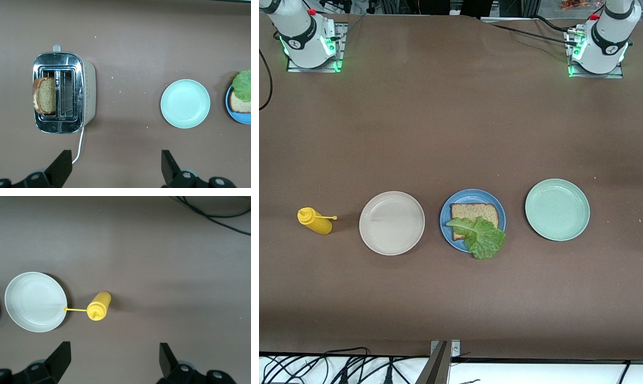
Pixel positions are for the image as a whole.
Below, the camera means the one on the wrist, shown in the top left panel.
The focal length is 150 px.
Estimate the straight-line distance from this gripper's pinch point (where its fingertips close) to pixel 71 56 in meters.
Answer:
0.361

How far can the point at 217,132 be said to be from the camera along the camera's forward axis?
63.5cm

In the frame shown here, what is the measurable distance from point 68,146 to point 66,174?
0.567 metres

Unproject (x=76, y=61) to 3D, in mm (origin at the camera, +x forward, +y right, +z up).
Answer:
(442, -145, 98)

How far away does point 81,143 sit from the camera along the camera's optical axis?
0.644 m

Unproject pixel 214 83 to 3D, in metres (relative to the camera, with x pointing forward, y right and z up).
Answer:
(0.621, 0.362, 0.051)

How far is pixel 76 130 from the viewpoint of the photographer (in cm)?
46.2

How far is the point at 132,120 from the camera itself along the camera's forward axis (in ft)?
2.091

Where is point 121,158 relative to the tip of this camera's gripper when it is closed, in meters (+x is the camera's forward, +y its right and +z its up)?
(0.486, -0.011, -0.207)

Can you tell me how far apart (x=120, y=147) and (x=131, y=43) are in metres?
0.434

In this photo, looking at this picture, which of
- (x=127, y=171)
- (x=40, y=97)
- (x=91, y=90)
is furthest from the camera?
(x=127, y=171)

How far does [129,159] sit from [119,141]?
91 millimetres

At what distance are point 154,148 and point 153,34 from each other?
47.6cm

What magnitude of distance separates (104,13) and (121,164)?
2.080 feet

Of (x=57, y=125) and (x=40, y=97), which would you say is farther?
(x=57, y=125)

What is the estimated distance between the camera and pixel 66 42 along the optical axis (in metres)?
0.618

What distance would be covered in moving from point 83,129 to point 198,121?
479mm

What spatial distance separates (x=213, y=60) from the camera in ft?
2.017

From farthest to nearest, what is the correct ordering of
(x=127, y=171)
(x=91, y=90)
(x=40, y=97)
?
(x=127, y=171), (x=91, y=90), (x=40, y=97)

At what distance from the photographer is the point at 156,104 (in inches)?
24.84

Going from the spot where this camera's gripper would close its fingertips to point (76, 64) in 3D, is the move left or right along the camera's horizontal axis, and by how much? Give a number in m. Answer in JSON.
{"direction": "left", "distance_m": 0.138}

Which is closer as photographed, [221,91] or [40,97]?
[40,97]

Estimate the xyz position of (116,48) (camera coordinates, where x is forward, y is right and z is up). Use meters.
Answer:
(0.617, -0.043, 0.193)

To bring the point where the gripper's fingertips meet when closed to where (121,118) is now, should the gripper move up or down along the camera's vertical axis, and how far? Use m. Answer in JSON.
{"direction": "down", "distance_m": 0.033}

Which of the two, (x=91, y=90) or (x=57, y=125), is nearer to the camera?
(x=57, y=125)

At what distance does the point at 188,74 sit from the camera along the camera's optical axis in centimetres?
62.0

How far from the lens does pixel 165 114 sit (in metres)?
0.619
